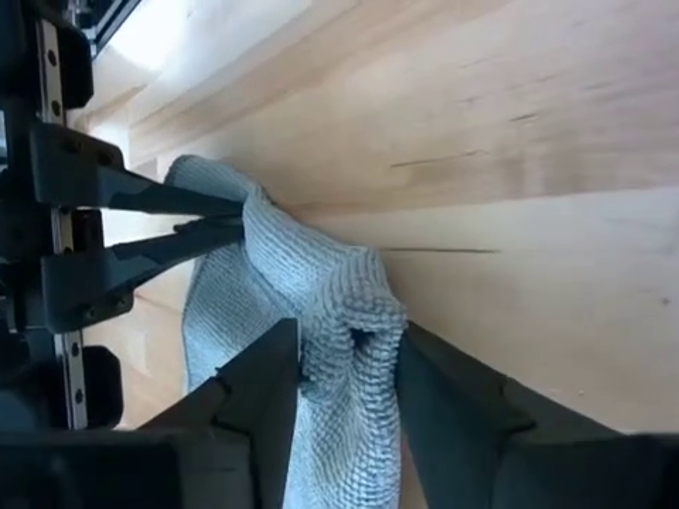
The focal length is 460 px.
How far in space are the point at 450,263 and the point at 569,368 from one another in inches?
1.35

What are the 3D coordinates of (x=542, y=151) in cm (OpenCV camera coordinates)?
(4.2, -2.1, 9.8)

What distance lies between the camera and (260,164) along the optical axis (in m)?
0.173

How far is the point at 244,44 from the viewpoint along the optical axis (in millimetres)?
178

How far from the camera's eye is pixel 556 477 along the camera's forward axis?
1.94 inches

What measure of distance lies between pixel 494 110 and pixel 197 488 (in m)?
0.098

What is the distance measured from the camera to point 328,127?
14.5 centimetres

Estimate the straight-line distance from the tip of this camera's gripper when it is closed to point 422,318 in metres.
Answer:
0.024

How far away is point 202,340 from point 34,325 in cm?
6.2

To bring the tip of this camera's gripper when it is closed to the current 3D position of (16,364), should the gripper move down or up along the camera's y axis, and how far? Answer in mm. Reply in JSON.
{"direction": "down", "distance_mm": 28}

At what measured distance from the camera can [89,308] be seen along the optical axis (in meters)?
0.165

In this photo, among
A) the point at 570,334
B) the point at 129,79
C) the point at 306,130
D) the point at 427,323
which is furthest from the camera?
the point at 129,79

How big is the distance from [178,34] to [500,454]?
230 millimetres

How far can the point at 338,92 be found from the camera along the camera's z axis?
14.1 centimetres

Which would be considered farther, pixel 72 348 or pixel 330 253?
pixel 72 348

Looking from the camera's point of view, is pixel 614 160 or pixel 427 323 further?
pixel 427 323

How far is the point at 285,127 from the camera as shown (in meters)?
0.161

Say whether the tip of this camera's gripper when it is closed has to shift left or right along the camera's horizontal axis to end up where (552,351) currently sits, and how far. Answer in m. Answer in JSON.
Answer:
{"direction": "right", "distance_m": 0.043}

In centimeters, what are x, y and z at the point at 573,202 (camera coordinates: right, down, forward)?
(4.6, -1.0, 9.5)

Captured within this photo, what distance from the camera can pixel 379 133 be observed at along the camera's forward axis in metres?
0.130

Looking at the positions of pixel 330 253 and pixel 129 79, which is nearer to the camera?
pixel 330 253

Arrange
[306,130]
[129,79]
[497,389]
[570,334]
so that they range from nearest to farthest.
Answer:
1. [497,389]
2. [570,334]
3. [306,130]
4. [129,79]

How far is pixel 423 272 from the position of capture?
0.397 feet

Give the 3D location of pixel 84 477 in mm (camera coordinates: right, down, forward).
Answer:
(-20, 17, 34)

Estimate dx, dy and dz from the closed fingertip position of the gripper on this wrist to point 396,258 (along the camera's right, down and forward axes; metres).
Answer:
(0.014, -0.019, 0.017)

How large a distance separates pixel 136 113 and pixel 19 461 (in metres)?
0.268
